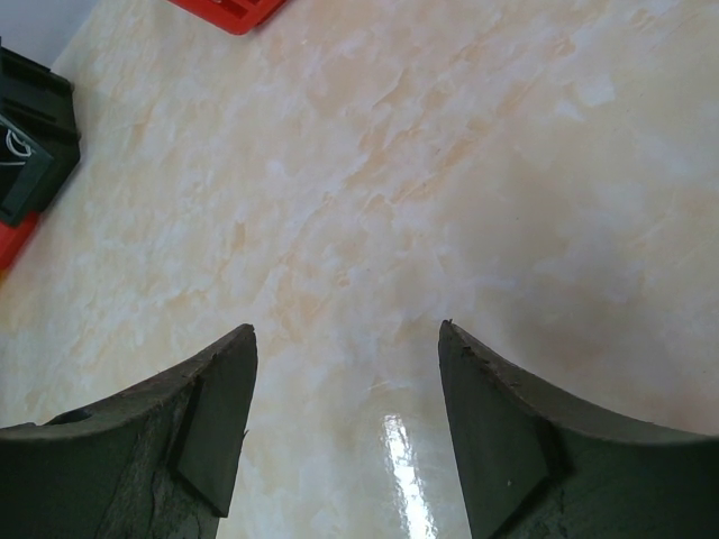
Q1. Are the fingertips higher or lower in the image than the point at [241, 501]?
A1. Higher.

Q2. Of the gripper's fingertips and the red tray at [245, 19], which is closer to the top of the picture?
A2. The red tray at [245, 19].

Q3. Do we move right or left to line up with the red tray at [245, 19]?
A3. Left.

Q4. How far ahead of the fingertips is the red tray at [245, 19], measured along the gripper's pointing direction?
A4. Approximately 10.0 in.

